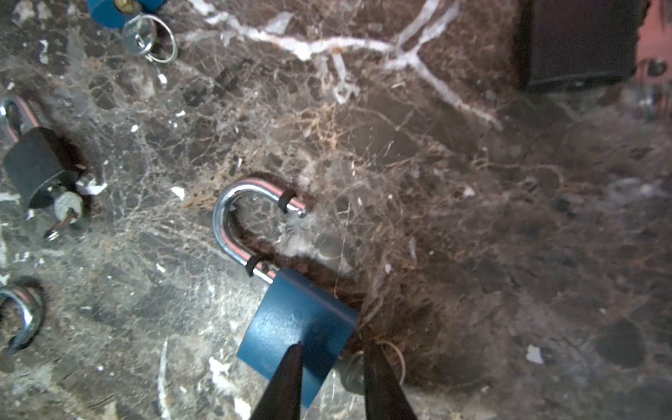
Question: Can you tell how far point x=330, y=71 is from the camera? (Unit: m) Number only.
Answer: 0.110

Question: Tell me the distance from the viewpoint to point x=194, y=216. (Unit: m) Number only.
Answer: 0.123

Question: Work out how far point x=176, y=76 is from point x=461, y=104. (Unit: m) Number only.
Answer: 0.135

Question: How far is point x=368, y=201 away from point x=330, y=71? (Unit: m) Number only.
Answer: 0.057

